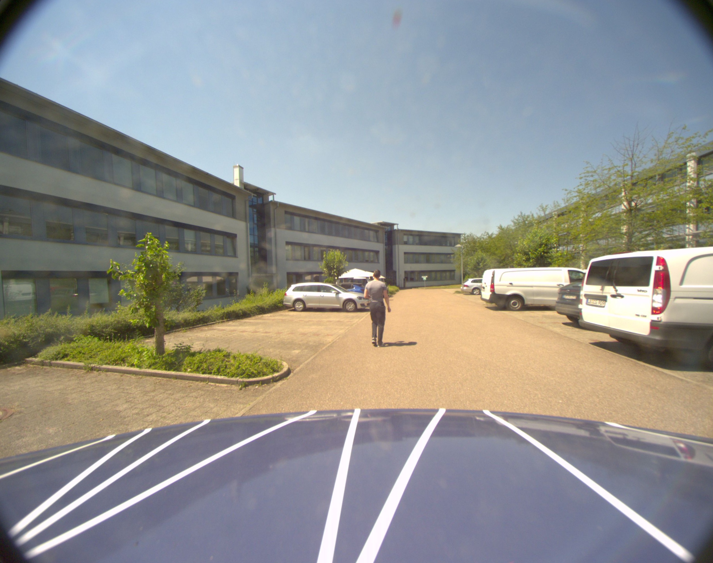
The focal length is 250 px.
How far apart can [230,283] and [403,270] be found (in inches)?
1150

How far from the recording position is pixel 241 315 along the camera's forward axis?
10.7 metres

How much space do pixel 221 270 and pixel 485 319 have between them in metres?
18.4

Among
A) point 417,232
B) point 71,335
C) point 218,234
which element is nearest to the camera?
point 71,335

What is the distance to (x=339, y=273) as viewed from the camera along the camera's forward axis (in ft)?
48.7

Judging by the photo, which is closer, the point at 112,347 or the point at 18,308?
the point at 112,347

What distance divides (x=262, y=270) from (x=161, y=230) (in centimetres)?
1067

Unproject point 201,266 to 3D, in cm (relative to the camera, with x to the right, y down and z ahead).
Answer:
(-1100, -126, 1764)

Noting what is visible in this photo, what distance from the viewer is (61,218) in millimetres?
11113

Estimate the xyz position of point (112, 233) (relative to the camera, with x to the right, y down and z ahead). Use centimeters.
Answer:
(-1253, -260, 1281)

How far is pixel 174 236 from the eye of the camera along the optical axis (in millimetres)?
18103

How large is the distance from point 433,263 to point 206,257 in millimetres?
37542

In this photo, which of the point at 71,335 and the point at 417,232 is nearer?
the point at 71,335

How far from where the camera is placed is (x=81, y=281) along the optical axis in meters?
11.6

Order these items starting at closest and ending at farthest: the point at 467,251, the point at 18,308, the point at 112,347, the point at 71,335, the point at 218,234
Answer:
the point at 71,335 → the point at 112,347 → the point at 18,308 → the point at 218,234 → the point at 467,251

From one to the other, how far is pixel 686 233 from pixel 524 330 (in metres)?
23.0

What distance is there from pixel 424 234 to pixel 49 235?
1687 inches

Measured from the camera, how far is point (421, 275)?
45126mm

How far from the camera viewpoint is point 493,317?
10.3 m

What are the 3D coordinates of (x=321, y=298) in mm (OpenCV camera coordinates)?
(-1838, 698, 12503)

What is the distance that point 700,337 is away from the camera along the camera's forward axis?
3556 millimetres

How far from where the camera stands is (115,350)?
19.2 ft

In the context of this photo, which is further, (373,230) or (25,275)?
(373,230)
